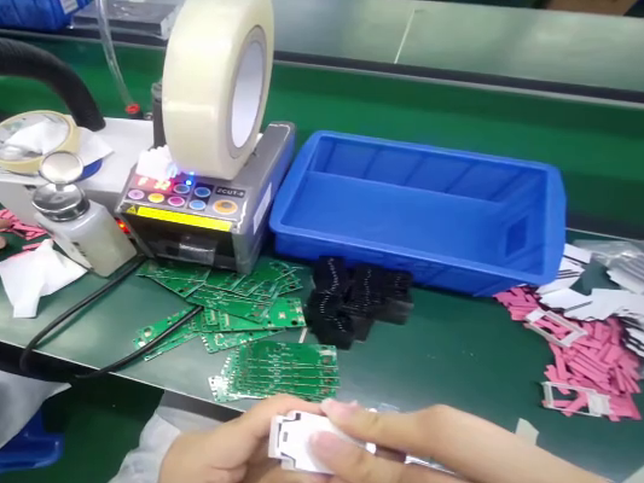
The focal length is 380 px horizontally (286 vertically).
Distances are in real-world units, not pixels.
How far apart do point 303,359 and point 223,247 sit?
0.149 metres

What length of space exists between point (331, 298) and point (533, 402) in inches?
8.09

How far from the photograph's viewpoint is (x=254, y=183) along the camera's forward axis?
300 millimetres

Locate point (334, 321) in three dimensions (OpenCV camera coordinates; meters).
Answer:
(0.010, 0.097, 0.347)

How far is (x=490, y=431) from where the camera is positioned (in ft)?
0.448

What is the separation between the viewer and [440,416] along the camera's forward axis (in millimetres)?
138

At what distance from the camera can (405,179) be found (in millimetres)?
486

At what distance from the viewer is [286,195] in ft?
1.266

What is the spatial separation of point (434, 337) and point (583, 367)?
0.125 metres

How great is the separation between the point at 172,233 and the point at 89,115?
183 mm

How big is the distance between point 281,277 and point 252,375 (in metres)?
0.132

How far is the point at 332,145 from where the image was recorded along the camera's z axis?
17.91 inches

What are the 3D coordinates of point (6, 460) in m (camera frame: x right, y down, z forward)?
(-0.708, 0.669, 0.631)

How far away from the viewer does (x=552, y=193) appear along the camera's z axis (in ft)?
1.424

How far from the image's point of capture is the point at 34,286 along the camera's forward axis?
315mm

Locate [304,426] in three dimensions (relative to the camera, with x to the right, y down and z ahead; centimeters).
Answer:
(-0.6, 9.7, 14.2)

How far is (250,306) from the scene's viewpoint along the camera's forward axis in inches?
13.55
